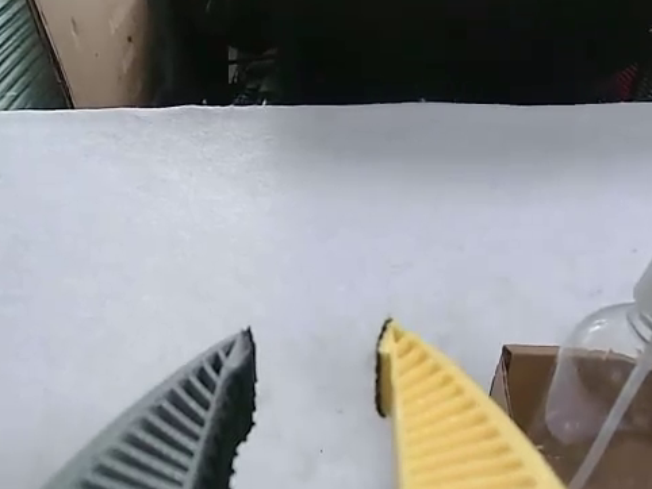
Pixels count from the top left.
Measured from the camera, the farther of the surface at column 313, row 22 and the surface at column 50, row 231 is the surface at column 313, row 22.
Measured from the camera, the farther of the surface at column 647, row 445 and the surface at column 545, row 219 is the surface at column 545, row 219.
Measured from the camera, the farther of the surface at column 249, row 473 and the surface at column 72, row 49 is the surface at column 72, row 49.
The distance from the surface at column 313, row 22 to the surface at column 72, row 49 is 22.5 inches.
